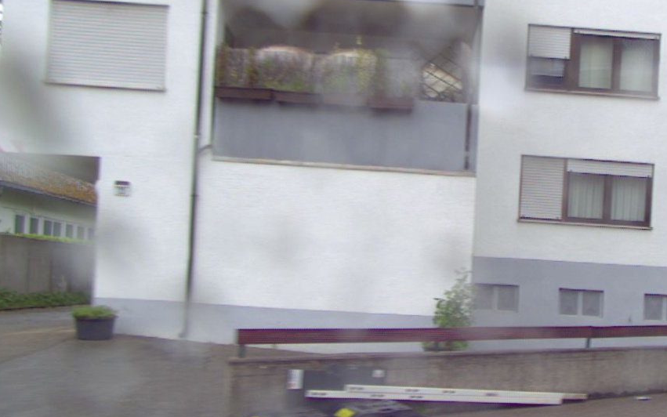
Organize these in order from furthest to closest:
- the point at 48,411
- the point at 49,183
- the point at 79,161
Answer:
the point at 49,183 → the point at 79,161 → the point at 48,411

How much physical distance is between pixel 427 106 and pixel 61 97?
606 centimetres

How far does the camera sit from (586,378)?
8.53 m

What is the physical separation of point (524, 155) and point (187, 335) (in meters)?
8.06

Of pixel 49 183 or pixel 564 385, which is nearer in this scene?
pixel 564 385

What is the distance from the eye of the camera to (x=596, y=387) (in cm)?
862

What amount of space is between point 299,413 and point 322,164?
22.5ft

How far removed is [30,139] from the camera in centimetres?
1361

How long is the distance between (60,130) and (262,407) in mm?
8255

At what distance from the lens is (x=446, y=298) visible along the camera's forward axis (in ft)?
40.3

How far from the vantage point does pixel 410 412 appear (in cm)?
718

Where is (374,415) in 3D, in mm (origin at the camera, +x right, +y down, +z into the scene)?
(381, 1842, 7016)

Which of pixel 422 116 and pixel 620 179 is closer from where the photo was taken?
pixel 422 116

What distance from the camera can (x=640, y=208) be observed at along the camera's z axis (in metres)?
16.3

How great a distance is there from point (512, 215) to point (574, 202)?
1502 mm

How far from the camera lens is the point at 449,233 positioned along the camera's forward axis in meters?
12.9

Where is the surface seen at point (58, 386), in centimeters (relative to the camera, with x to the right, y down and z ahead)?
(-297, 188, 875)

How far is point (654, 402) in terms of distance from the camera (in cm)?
831

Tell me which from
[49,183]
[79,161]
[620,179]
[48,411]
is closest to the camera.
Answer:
[48,411]

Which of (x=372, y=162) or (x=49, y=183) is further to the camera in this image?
(x=49, y=183)

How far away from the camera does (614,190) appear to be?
54.8 ft

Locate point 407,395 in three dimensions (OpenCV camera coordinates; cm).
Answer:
(74, 179, 754)

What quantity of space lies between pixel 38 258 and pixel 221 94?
1414cm
